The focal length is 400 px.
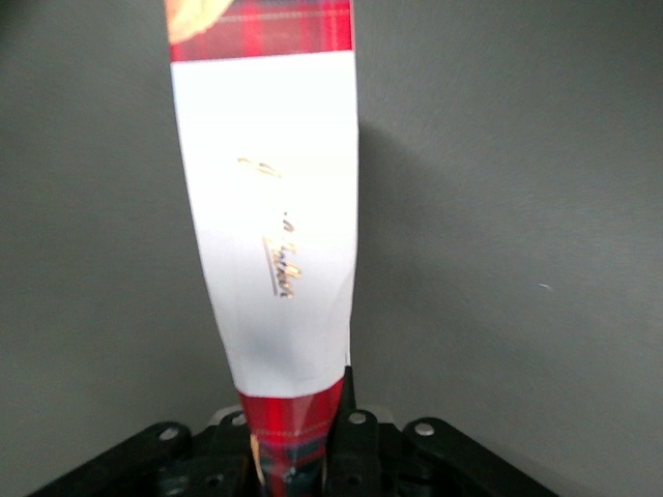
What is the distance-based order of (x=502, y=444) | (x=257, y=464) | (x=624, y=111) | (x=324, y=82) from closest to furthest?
1. (x=324, y=82)
2. (x=257, y=464)
3. (x=624, y=111)
4. (x=502, y=444)

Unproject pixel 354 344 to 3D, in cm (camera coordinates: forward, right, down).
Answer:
(21.8, 1.1, 4.9)

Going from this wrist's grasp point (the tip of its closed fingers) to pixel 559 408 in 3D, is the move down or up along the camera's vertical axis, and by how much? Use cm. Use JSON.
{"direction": "down", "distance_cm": 3.2}

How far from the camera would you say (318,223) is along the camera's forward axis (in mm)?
92

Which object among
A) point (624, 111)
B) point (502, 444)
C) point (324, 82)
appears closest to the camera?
point (324, 82)

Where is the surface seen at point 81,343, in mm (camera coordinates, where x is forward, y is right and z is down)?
(228, -144, 51)

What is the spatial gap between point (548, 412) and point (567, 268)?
8.0 centimetres

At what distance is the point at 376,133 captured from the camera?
0.652ft

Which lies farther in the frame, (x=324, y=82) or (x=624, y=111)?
(x=624, y=111)

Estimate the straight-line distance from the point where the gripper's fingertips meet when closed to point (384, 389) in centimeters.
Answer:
7.4

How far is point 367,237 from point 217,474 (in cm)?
14.0

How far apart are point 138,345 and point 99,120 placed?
0.122 m

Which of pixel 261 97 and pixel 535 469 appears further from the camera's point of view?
pixel 535 469

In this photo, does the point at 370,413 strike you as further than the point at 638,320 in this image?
No

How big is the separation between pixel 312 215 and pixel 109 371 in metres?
0.201

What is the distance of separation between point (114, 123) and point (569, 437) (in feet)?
0.969

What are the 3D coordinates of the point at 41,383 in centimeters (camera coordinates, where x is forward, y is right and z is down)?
(23.3, -17.1, 7.6)

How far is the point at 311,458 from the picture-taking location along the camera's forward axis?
0.335ft

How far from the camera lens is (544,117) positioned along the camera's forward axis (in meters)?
0.193

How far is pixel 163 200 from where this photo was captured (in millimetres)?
211

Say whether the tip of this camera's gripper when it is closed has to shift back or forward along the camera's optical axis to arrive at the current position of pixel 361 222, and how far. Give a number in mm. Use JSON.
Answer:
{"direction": "forward", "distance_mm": 43}

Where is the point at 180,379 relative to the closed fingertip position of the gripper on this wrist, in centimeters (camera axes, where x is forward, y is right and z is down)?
(6.4, -7.5, 1.9)

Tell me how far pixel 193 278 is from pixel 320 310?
141mm

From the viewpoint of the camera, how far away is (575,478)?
223 millimetres

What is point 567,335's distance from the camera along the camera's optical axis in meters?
0.210

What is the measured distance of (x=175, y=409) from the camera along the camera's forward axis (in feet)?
0.758

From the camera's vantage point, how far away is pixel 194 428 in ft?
0.762
